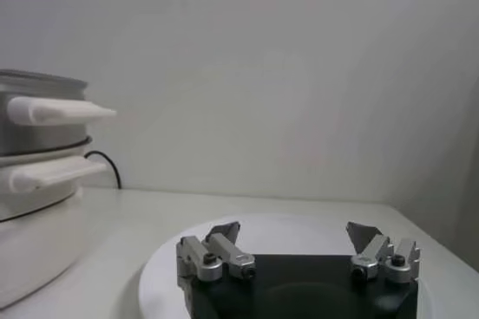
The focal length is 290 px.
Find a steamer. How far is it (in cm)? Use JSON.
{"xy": [35, 121], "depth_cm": 24.4}
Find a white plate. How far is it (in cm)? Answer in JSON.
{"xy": [261, 234], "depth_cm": 44.8}
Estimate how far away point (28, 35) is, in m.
0.57
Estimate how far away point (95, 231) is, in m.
0.44
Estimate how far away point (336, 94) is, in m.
0.63
